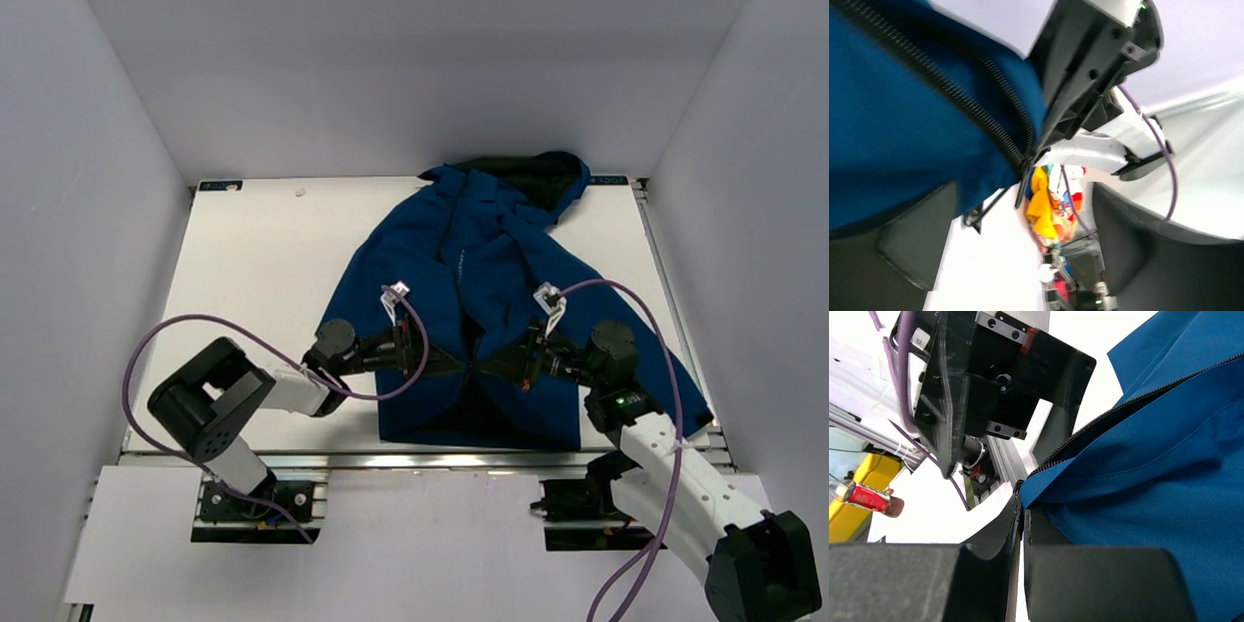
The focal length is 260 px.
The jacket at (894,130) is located 73 mm from the end effector's fingertips.
